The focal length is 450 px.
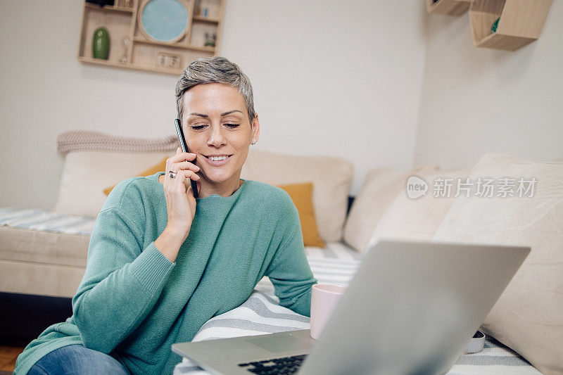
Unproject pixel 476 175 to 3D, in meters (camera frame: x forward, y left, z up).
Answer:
(1.22, -0.53, 0.03)

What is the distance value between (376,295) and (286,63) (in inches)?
102

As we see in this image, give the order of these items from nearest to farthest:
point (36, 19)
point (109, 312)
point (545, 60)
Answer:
point (109, 312) < point (545, 60) < point (36, 19)

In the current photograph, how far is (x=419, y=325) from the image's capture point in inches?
20.7

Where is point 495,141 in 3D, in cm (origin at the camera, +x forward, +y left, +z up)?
(193, -91, 20)

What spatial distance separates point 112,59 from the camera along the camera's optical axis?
283cm

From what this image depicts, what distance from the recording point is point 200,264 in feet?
3.15

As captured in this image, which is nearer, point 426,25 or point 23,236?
point 23,236

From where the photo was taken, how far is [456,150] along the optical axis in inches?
91.6

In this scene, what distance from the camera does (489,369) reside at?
732 mm

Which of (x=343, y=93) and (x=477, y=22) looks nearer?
(x=477, y=22)

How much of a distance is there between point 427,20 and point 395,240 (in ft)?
9.48

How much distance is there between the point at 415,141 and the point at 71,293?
2.19 meters

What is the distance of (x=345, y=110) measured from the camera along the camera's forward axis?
2.93 meters

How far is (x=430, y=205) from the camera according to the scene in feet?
5.38

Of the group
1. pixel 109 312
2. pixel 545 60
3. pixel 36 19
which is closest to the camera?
pixel 109 312

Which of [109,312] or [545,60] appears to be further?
[545,60]

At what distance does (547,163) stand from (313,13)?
223 cm

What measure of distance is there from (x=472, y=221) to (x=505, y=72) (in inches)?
45.5

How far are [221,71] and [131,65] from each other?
77.0 inches

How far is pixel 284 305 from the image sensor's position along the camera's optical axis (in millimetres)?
1077

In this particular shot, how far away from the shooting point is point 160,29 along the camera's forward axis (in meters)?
2.79

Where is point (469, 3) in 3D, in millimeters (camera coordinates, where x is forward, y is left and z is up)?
(2166, -895, 877)
